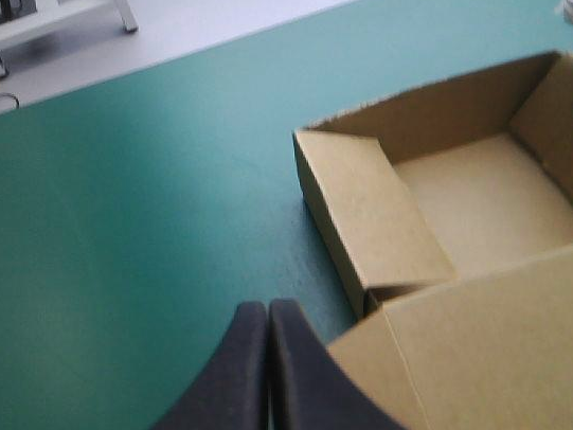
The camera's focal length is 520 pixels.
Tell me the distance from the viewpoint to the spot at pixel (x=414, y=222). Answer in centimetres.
46.0 centimeters.
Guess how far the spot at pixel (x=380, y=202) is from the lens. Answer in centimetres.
46.3 centimeters.
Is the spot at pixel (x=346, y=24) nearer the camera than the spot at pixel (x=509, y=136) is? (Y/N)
N.
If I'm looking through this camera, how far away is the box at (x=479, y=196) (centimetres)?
54.0 centimeters.
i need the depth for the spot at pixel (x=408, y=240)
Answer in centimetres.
43.8 centimeters.
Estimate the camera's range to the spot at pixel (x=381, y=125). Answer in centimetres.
52.6 centimeters.
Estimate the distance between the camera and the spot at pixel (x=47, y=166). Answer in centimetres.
63.6 centimeters.
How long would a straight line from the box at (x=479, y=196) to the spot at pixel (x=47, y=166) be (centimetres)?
50.0 centimeters.
